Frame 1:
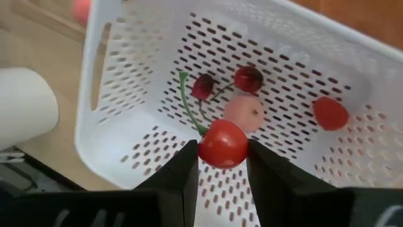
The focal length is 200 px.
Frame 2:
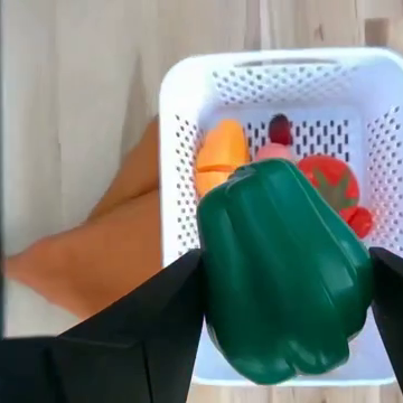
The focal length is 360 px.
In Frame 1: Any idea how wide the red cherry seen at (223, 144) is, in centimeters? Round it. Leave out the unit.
2

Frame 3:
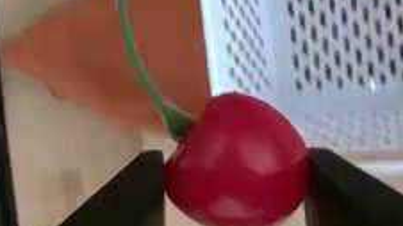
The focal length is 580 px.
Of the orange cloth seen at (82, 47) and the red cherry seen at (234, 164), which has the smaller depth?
red cherry

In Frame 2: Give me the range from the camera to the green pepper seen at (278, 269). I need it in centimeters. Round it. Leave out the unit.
8

